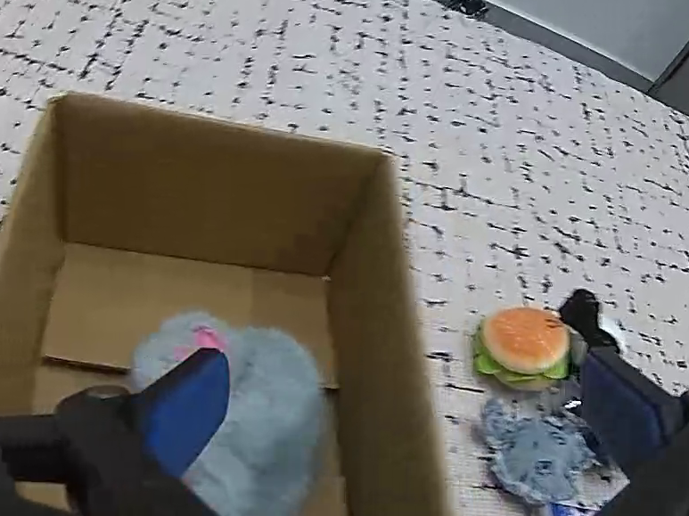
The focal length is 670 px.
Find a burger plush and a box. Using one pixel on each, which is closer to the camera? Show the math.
Burger plush: pixel (522, 347), depth ≈ 36.0 cm
Box: pixel (141, 214), depth ≈ 30.2 cm
Depths: 30.2 < 36.0
Answer: box
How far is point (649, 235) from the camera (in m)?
0.56
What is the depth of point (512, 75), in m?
0.63
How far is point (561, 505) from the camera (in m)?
0.32
